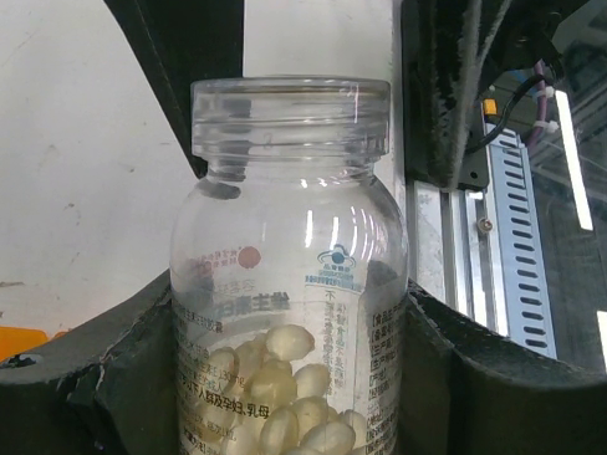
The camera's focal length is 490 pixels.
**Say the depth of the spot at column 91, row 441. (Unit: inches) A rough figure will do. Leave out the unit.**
3

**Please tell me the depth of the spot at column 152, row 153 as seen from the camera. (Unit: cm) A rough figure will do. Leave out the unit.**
32

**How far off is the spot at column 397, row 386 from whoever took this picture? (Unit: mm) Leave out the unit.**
104

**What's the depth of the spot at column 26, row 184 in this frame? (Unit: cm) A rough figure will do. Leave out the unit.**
29

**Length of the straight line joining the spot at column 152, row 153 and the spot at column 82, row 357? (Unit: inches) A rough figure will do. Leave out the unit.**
10

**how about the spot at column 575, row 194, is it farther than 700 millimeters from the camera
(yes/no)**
No.

